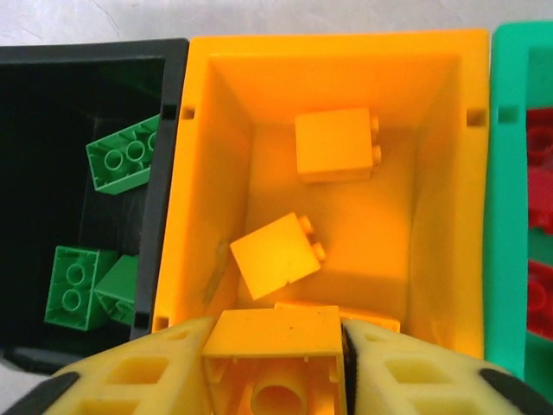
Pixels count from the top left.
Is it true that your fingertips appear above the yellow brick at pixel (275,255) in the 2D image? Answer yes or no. No
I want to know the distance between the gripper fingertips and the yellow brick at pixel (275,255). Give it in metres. About 0.082 metres
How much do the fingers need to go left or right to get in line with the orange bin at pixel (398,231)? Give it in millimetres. 69 millimetres to the right
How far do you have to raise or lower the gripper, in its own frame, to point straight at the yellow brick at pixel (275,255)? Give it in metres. 0.026 metres down
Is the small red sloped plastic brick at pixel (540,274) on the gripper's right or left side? Right
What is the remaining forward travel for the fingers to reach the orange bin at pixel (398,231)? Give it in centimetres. About 9.8 centimetres
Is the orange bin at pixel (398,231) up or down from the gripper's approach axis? Down
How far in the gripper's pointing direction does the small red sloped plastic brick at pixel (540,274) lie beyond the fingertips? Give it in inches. About 2.4 inches
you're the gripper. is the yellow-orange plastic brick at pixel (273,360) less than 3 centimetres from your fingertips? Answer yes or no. Yes
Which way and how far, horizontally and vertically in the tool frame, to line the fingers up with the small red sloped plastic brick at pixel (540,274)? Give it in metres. 0.124 metres to the right; 0.025 metres down
